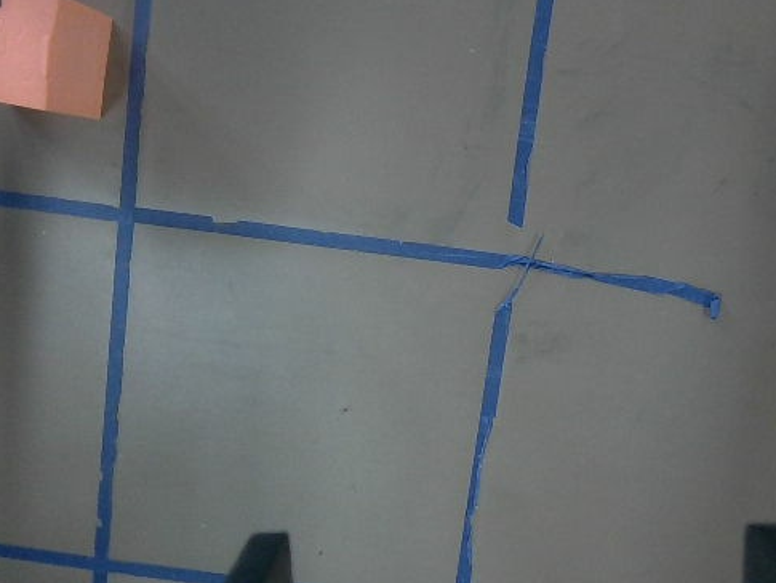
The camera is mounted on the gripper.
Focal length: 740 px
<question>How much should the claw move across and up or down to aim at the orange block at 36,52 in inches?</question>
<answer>9.5 inches left, then 6.0 inches up</answer>
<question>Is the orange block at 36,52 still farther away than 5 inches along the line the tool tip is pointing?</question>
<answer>yes</answer>
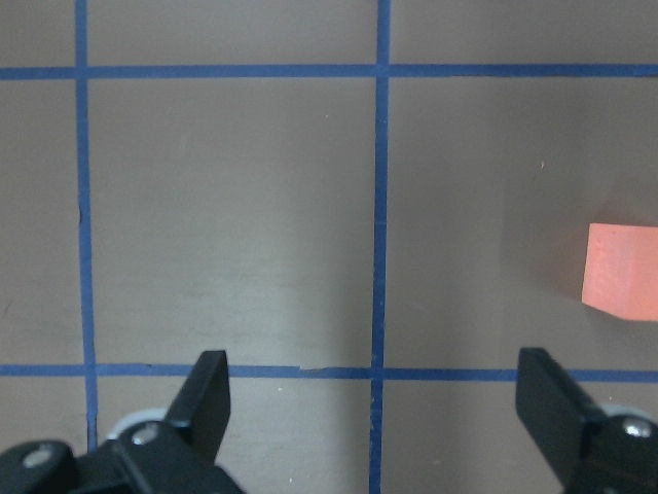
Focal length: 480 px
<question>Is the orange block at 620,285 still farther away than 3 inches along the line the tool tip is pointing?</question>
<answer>yes</answer>
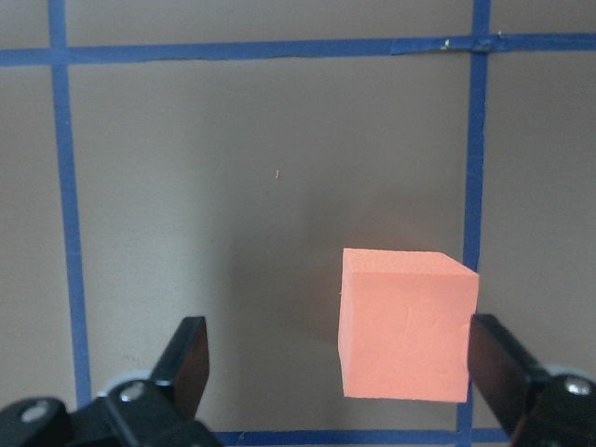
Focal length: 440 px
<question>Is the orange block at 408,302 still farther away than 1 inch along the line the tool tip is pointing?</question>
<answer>yes</answer>
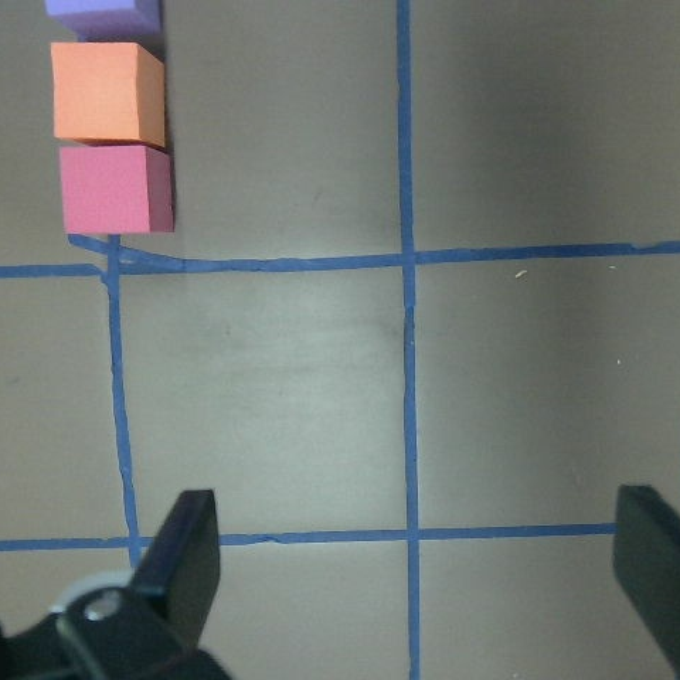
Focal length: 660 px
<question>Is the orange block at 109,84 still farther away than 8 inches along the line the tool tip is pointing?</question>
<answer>yes</answer>
